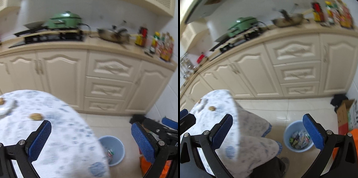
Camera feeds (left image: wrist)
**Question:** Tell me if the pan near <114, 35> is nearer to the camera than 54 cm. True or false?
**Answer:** false

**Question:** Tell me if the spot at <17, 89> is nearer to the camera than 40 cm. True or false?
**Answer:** false

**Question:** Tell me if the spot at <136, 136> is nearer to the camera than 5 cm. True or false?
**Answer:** false

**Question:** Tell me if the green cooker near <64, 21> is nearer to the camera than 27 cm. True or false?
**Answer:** false

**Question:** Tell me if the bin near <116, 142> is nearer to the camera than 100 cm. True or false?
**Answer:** true

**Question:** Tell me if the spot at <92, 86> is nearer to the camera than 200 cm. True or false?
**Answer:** true

